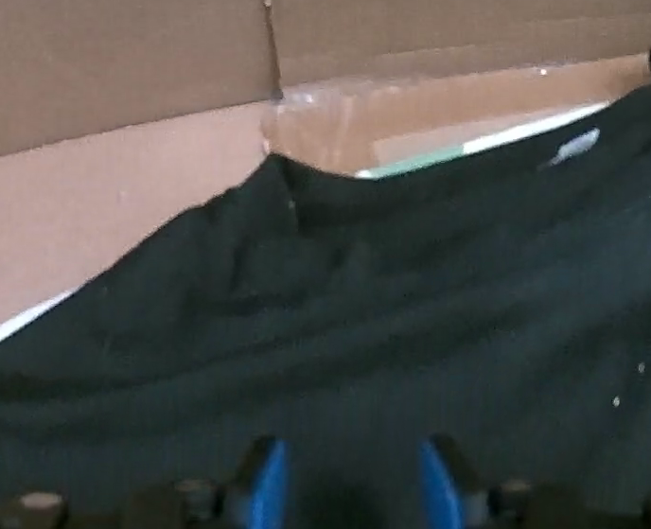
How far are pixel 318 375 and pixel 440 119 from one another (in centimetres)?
15.1

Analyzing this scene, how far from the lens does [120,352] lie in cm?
19.8

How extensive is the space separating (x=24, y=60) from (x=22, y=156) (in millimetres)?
52

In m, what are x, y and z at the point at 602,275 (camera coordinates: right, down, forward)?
(0.089, 0.004, 0.214)

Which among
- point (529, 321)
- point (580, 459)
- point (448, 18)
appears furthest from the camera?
point (448, 18)

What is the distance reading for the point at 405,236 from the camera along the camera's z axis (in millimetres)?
227

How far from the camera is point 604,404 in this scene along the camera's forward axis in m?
0.187

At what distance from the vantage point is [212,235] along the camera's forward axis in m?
0.219

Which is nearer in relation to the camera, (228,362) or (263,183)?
(228,362)

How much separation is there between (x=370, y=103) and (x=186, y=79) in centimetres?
8.3

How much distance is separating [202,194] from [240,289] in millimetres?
87

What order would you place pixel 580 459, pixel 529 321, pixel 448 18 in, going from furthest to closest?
pixel 448 18, pixel 529 321, pixel 580 459

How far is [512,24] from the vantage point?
0.301 meters

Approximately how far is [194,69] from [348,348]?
0.520 feet

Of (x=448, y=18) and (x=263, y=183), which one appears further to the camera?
(x=448, y=18)

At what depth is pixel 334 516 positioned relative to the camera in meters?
0.171

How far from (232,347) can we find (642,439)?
0.396ft

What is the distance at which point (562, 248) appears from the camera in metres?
0.221

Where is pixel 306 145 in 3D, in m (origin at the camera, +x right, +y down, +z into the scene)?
(-0.008, -0.051, 0.297)

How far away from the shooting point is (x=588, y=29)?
1.009 feet

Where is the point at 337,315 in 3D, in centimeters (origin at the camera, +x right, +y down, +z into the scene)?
(0.3, 1.5, 20.7)

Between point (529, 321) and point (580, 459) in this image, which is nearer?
point (580, 459)

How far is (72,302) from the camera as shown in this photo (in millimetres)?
209
